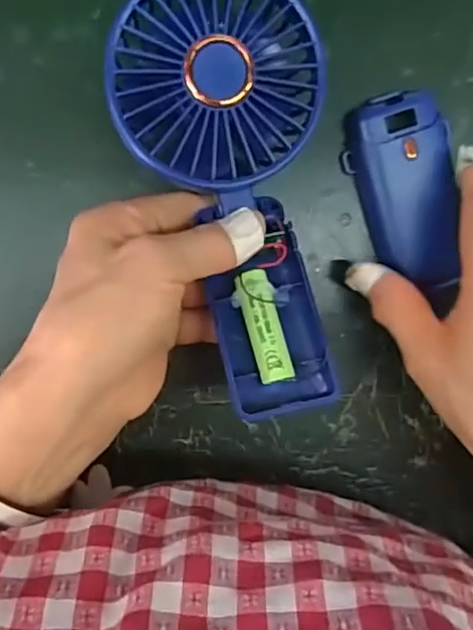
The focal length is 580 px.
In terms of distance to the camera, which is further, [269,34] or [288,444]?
[288,444]

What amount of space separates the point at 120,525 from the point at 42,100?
0.626 feet

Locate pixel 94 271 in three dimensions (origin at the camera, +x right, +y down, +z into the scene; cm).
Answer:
(-5.3, -1.6, 21.5)

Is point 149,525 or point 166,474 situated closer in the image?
point 149,525

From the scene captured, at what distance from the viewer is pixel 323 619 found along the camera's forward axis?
0.175 metres

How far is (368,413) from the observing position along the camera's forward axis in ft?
1.016

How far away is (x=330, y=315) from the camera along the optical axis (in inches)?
11.83

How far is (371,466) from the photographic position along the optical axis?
0.314 metres

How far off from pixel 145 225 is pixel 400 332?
0.400 feet

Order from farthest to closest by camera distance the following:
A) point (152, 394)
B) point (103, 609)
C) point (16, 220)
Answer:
point (16, 220)
point (152, 394)
point (103, 609)

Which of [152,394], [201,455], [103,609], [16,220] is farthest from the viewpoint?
[201,455]

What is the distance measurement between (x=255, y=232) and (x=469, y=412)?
113mm

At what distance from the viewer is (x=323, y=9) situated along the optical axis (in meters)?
0.281

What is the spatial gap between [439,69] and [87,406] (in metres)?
0.227

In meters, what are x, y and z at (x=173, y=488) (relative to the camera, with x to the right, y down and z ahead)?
(-0.026, 0.071, 0.235)

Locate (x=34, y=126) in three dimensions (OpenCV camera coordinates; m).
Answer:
(-0.094, -0.088, 0.268)

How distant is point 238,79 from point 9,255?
0.132 m

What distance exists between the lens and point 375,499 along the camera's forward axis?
314 mm

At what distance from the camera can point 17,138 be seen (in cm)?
26.7

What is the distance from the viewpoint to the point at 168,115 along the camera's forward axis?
0.233 meters

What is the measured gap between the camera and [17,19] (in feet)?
0.853

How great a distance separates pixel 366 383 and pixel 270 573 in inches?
5.41

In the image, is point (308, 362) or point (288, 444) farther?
point (288, 444)
